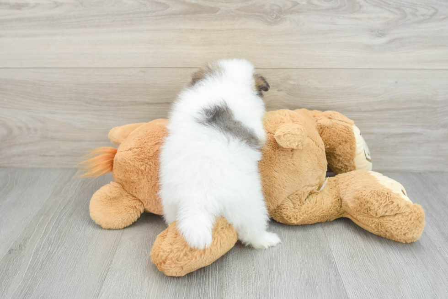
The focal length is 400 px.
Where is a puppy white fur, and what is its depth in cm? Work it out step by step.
Location: (217, 155)
Endpoints: (207, 246), (221, 61)
Span in the image = sqrt((221 - 207)**2 + (246 - 61)**2) = 186 px
Real span ~ 25.1 cm
Distance from the camera = focal length * real span / span in the image = 400 * 25.1 / 186 = 54.0 cm
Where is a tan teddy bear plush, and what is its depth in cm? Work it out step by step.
Location: (280, 184)
Endpoints: (83, 175), (397, 182)
Span in the image = sqrt((397 - 83)**2 + (182 - 175)**2) = 314 px
Real span ~ 48.4 cm
Distance from the camera = focal length * real span / span in the image = 400 * 48.4 / 314 = 61.7 cm
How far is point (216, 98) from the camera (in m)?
0.546
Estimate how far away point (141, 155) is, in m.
0.614
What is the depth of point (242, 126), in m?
0.542
